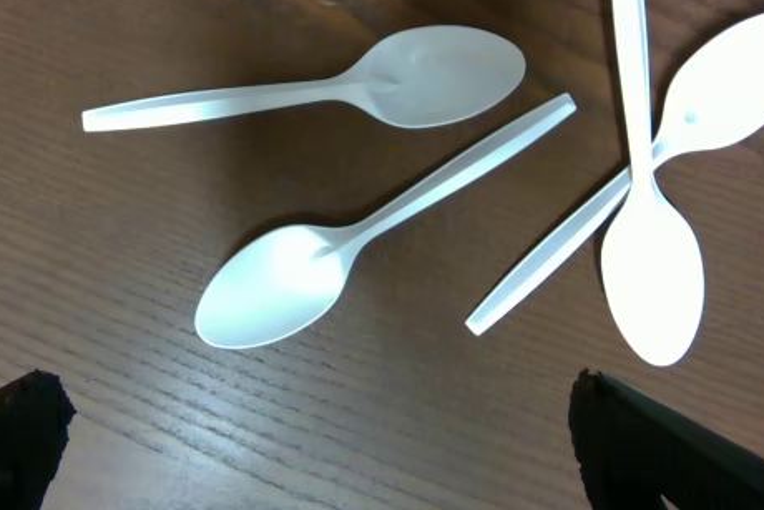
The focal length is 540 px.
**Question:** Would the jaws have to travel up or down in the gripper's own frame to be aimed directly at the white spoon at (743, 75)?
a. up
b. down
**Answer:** a.

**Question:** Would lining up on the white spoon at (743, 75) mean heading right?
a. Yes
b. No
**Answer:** a.

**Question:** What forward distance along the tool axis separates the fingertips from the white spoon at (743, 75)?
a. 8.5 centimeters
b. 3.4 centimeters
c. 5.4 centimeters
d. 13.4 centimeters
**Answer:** d.

